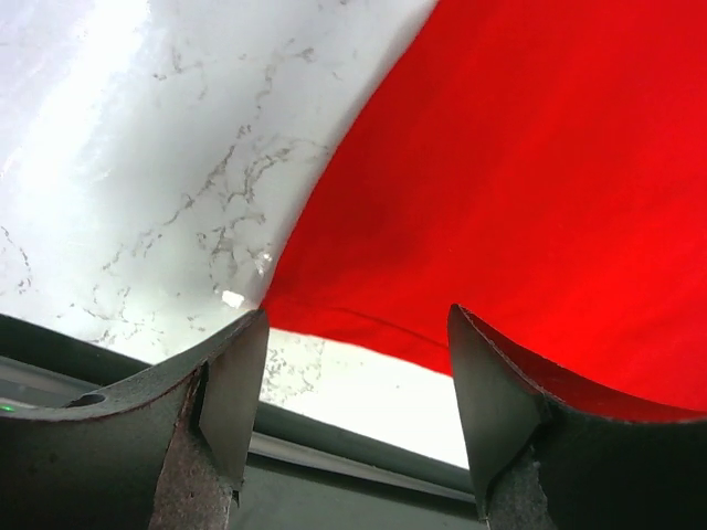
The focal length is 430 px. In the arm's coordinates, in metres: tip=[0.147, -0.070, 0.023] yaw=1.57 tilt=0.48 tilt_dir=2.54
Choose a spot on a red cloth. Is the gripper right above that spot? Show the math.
Red cloth: pixel (516, 179)
Going straight down, the gripper lands at: (341, 293)
Offset right in the picture ≈ 0.067 m
Offset up in the picture ≈ 0.040 m
Picture right, in the arm's axes = (cos(yaw), sin(yaw)) = (cos(1.57), sin(1.57)) = (0.001, 1.000)
Picture up, in the arm's axes = (-sin(yaw), cos(yaw)) = (-1.000, 0.001)
Move = offset right × picture right + offset up × picture up = 0.067 × (0.001, 1.000) + 0.040 × (-1.000, 0.001) = (-0.040, 0.067) m
Goal = tip + move = (0.147, -0.070) + (-0.040, 0.067) = (0.107, -0.003) m
Length of the move = √((-0.040)² + 0.067²) = 0.078 m
Lined up (within 0.02 m)? 0.078 ≥ 0.02, so no
